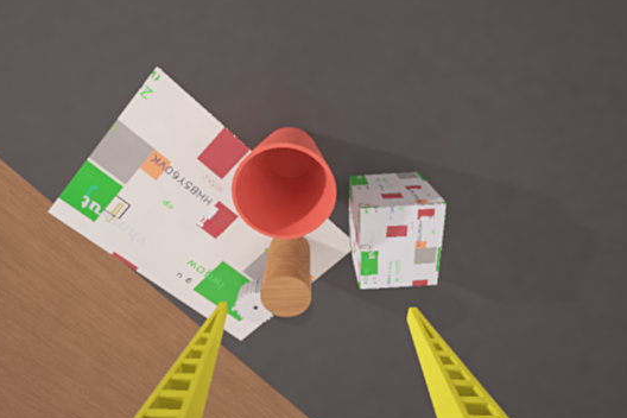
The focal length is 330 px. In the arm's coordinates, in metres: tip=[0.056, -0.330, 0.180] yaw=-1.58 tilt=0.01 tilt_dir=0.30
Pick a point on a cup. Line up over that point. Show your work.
Cup: at (284, 187)
Going straight down, the gripper lands at: (311, 157)
Error right in the image ≈ -0.026 m
Error up in the image ≈ -0.025 m
Image right, in the arm's axes = (cos(yaw), sin(yaw)) = (cos(-1.58), sin(-1.58)) = (-0.009, -1.000)
Image up, in the arm's axes = (-sin(yaw), cos(yaw)) = (1.000, -0.009)
Move = error right × image right + error up × image up = -0.026 × (-0.009, -1.000) + (-0.025) × (1.000, -0.009) = (-0.025, 0.026) m
Target = tip + move = (0.056, -0.330) + (-0.025, 0.026) = (0.031, -0.304) m
Distance to move = √((-0.025)² + 0.026²) = 0.036 m
Lined up already (within 0.02 m)? 0.036 ≥ 0.02, so no
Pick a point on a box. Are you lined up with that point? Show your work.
Box: at (396, 229)
Going straight down, the gripper lands at: (311, 157)
Error right in the image ≈ 0.076 m
Error up in the image ≈ -0.039 m
Image right, in the arm's axes = (cos(yaw), sin(yaw)) = (cos(-1.58), sin(-1.58)) = (-0.009, -1.000)
Image up, in the arm's axes = (-sin(yaw), cos(yaw)) = (1.000, -0.009)
Move = error right × image right + error up × image up = 0.076 × (-0.009, -1.000) + (-0.039) × (1.000, -0.009) = (-0.040, -0.076) m
Target = tip + move = (0.056, -0.330) + (-0.040, -0.076) = (0.016, -0.406) m
Distance to move = √((-0.040)² + (-0.076)²) = 0.086 m
Lined up (within 0.02 m)? 0.086 ≥ 0.02, so no
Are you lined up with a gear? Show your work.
Gear: at (252, 303)
Going straight down, the gripper lands at: (311, 157)
Error right in the image ≈ -0.062 m
Error up in the image ≈ -0.181 m
Image right, in the arm's axes = (cos(yaw), sin(yaw)) = (cos(-1.58), sin(-1.58)) = (-0.009, -1.000)
Image up, in the arm's axes = (-sin(yaw), cos(yaw)) = (1.000, -0.009)
Move = error right × image right + error up × image up = -0.062 × (-0.009, -1.000) + (-0.181) × (1.000, -0.009) = (-0.180, 0.064) m
Target = tip + move = (0.056, -0.330) + (-0.180, 0.064) = (-0.124, -0.266) m
Distance to move = √((-0.180)² + 0.064²) = 0.191 m
Lined up (within 0.02 m)? 0.191 ≥ 0.02, so no
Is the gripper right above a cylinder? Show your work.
Cylinder: at (286, 277)
Going straight down, the gripper lands at: (311, 157)
Error right in the image ≈ -0.019 m
Error up in the image ≈ -0.093 m
Image right, in the arm's axes = (cos(yaw), sin(yaw)) = (cos(-1.58), sin(-1.58)) = (-0.009, -1.000)
Image up, in the arm's axes = (-sin(yaw), cos(yaw)) = (1.000, -0.009)
Move = error right × image right + error up × image up = -0.019 × (-0.009, -1.000) + (-0.093) × (1.000, -0.009) = (-0.093, 0.020) m
Target = tip + move = (0.056, -0.330) + (-0.093, 0.020) = (-0.037, -0.310) m
Distance to move = √((-0.093)² + 0.020²) = 0.095 m
Lined up (within 0.02 m)? 0.095 ≥ 0.02, so no
